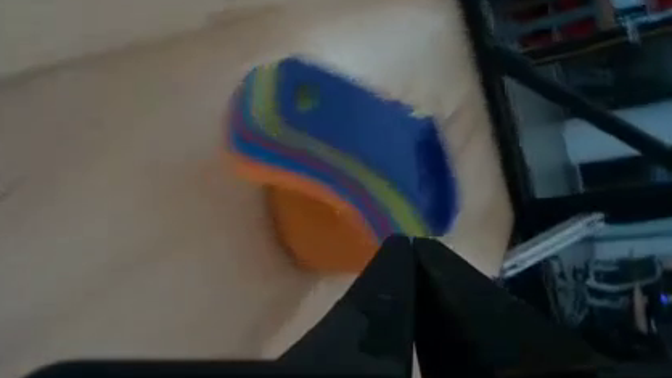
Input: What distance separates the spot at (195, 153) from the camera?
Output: Roughly 21.9 cm
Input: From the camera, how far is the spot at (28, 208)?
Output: Roughly 15.9 cm
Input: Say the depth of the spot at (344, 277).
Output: Roughly 30.5 cm
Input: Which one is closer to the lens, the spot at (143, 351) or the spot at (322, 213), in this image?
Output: The spot at (143, 351)
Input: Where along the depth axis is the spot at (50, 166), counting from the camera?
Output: Roughly 16.6 cm
